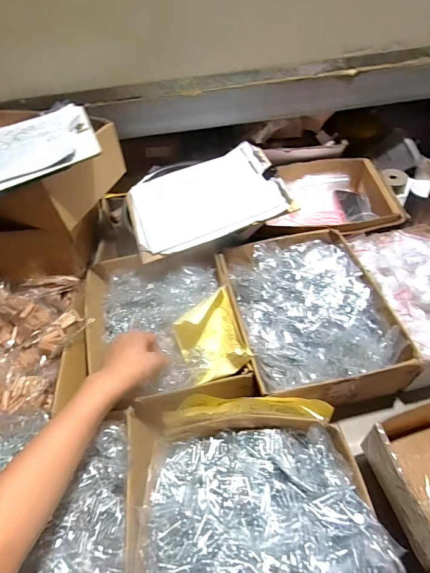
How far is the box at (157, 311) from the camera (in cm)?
64.1
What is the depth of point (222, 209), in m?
0.74
